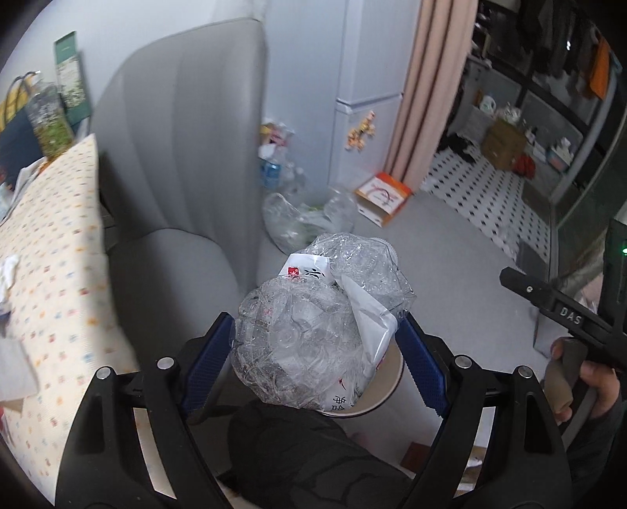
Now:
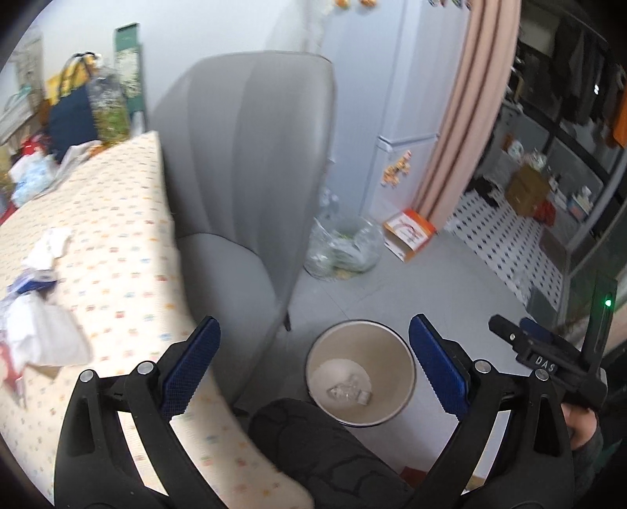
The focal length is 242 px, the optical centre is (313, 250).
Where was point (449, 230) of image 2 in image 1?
[426, 190]
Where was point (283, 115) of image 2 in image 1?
[213, 86]
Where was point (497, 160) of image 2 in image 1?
[469, 116]
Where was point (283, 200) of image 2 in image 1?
[224, 178]
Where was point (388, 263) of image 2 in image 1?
[365, 231]
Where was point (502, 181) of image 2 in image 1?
[477, 137]
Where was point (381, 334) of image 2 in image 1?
hidden
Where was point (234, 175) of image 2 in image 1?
[177, 162]
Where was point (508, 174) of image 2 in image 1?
[481, 129]
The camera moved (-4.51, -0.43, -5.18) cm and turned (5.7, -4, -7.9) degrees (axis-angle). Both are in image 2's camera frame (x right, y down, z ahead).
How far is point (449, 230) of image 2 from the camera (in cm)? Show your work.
In image 1: (426, 190)
Lens distortion: too large to triangulate
Depth by eye ≈ 138.5 cm
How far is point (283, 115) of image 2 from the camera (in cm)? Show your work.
In image 1: (213, 86)
Lens distortion: too large to triangulate
Depth by eye ≈ 36.4 cm
